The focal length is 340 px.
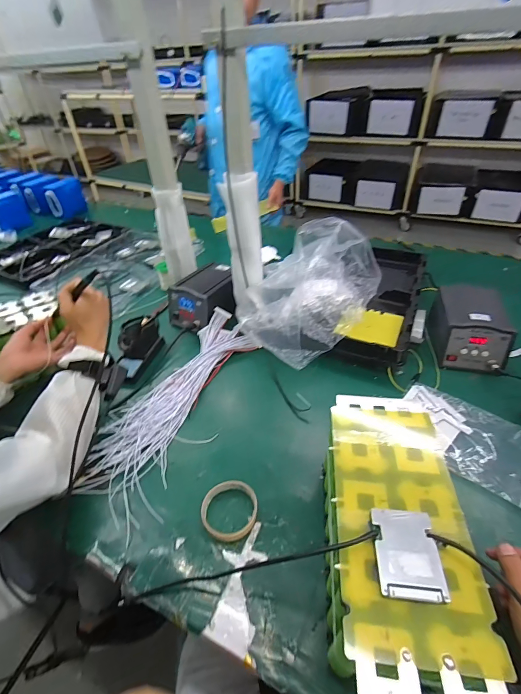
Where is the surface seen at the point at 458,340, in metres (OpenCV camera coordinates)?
(0.410, -0.014, 0.698)

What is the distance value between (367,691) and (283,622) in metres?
0.17

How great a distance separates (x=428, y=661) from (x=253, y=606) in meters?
0.22

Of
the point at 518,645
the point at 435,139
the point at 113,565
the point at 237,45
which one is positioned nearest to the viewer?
the point at 518,645

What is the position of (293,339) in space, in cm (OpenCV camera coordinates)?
(6.4, -1.5, 66.1)

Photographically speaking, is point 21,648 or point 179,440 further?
point 21,648

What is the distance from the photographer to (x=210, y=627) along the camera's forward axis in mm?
415

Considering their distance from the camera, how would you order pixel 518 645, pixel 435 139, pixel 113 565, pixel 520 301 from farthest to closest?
pixel 435 139 → pixel 520 301 → pixel 113 565 → pixel 518 645

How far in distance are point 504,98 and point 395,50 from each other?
2.185 ft

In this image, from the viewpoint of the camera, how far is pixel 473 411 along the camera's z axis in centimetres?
63.7

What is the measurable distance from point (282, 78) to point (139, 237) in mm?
750

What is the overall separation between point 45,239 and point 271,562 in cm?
138.1

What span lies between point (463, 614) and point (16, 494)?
517 millimetres

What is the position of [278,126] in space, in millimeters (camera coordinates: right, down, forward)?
(67, -828, 1265)

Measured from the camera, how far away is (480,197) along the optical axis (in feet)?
7.04

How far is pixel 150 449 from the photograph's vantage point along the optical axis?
1.956 feet

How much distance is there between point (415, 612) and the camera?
0.31 meters

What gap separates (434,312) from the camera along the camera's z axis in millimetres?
822

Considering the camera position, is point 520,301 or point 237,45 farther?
point 520,301

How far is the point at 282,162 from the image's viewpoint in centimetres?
134.4

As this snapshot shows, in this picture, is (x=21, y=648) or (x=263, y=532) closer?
(x=263, y=532)

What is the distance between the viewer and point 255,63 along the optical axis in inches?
46.09

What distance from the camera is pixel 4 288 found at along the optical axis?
1.25 meters
